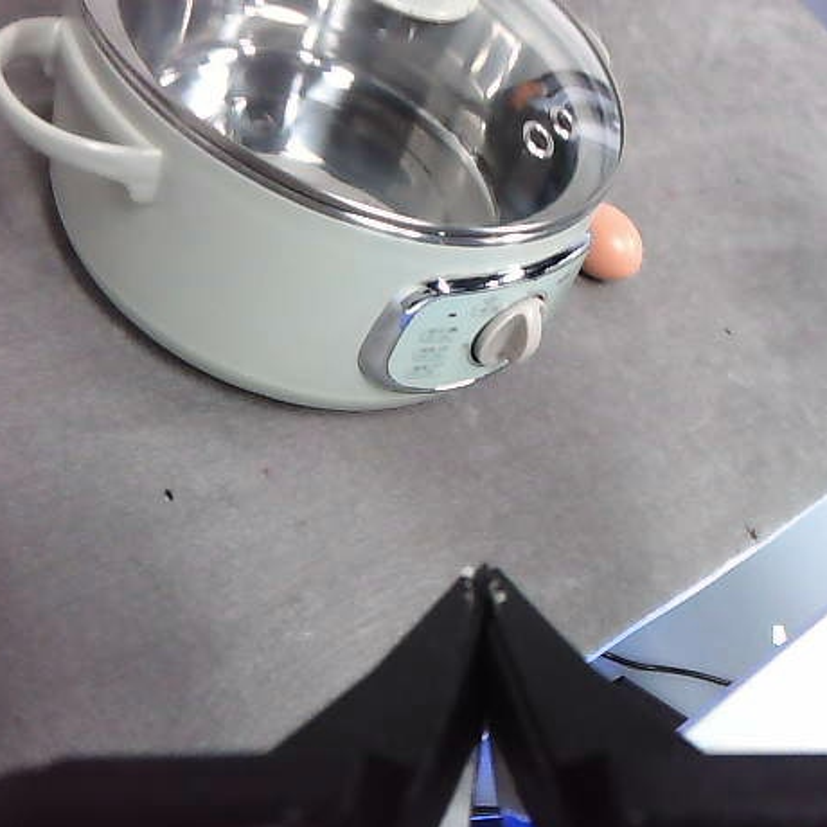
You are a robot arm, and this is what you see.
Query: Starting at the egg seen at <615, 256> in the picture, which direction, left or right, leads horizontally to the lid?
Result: Left
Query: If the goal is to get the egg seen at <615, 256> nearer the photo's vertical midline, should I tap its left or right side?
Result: Right
